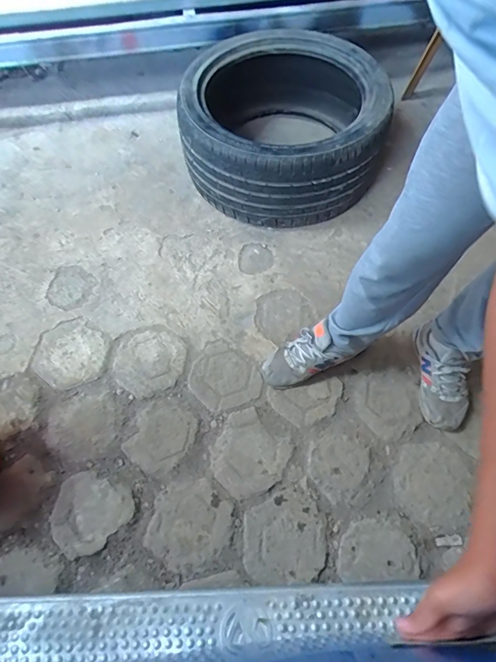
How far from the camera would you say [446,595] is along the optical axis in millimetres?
348

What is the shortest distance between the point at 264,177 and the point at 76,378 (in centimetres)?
72.2

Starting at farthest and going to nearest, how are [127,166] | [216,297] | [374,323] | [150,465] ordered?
[127,166], [216,297], [150,465], [374,323]

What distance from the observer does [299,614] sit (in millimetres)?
625

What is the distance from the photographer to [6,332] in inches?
44.53

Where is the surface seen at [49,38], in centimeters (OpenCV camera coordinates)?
(-71.5, -105.2, 146.4)

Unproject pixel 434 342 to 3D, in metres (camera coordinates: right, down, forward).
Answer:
(0.440, 0.027, 0.956)

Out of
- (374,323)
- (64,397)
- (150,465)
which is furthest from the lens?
(64,397)

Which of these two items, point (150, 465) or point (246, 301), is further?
point (246, 301)

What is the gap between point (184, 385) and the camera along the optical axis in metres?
1.02

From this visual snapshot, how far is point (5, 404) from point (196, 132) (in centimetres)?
86.5

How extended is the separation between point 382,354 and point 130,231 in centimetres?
84.6

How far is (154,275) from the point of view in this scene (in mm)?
1177

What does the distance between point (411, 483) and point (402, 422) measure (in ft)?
0.45

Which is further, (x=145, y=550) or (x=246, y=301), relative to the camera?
(x=246, y=301)

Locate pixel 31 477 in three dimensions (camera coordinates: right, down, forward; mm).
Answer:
(-495, 334, 929)

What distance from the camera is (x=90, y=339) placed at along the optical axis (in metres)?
1.10

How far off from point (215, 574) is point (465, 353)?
27.64 inches

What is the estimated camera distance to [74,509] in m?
0.89

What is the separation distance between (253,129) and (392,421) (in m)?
1.15

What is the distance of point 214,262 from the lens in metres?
1.20

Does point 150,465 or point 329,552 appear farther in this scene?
point 150,465

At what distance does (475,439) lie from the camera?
0.94m
